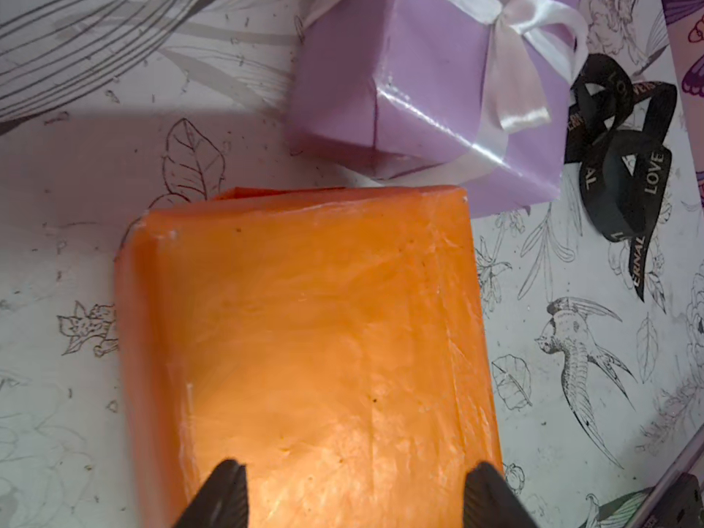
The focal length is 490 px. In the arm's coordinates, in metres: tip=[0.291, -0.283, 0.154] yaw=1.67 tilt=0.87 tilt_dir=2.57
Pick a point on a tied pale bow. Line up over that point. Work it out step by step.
Tied pale bow: at (517, 23)
Where the gripper would land: (233, 425)
Gap right in the image ≈ 0.129 m
Gap up in the image ≈ 0.156 m
Image right, in the arm's axes = (cos(yaw), sin(yaw)) = (cos(1.67), sin(1.67)) = (-0.099, 0.995)
Image up, in the arm's axes = (-sin(yaw), cos(yaw)) = (-0.995, -0.099)
Move = gap right * image right + gap up * image up = 0.129 * (-0.099, 0.995) + 0.156 * (-0.995, -0.099) = (-0.168, 0.113) m
Goal = tip + move = (0.291, -0.283) + (-0.168, 0.113) = (0.123, -0.170) m
Distance to move = sqrt((-0.168)^2 + 0.113^2) = 0.202 m
Already lined up (within 0.02 m)? 0.202 >= 0.02, so no
